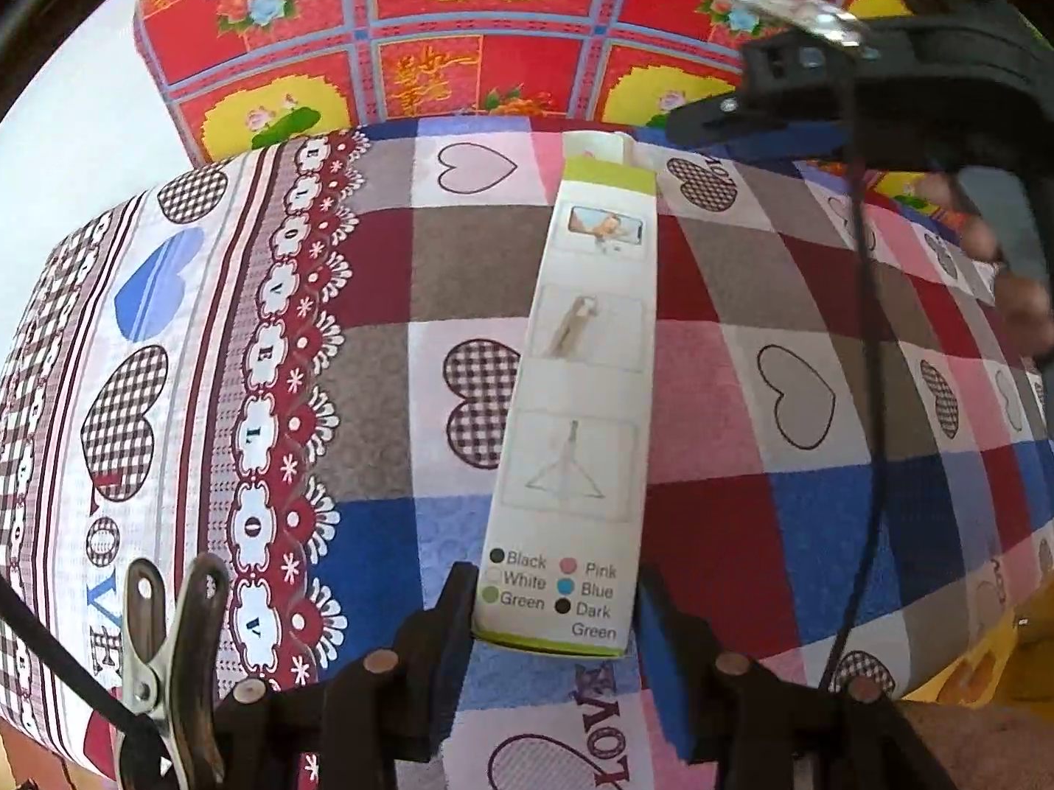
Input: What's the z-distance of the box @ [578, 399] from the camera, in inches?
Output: 4.9 in or so.
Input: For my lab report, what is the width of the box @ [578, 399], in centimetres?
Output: 3.9 cm or so.
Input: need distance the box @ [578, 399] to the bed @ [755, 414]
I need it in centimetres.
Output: Around 11.2 cm, point to point.
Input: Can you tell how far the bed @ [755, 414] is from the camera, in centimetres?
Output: Estimated at 19.6 cm.
